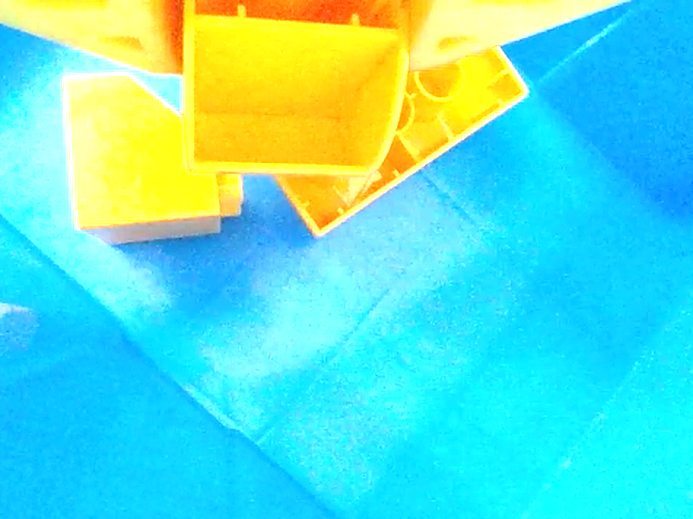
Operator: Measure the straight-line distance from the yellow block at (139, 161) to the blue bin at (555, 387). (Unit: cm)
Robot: Around 12.4 centimeters
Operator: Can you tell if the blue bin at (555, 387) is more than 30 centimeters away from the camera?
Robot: Nope
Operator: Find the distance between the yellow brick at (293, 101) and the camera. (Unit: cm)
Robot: Around 9.7 centimeters
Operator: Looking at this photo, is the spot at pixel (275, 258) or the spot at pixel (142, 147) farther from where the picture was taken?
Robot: The spot at pixel (275, 258)
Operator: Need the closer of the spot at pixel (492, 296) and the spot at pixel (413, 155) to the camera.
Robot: The spot at pixel (413, 155)
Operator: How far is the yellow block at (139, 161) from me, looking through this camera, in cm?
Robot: Around 11.3 centimeters
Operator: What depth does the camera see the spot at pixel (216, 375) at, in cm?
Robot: Around 14.3 centimeters
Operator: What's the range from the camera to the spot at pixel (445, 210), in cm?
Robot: Around 16.0 centimeters
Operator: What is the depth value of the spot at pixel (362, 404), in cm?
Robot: Around 15.1 centimeters
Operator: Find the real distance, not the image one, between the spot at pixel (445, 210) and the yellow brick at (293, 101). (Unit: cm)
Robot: Around 7.4 centimeters
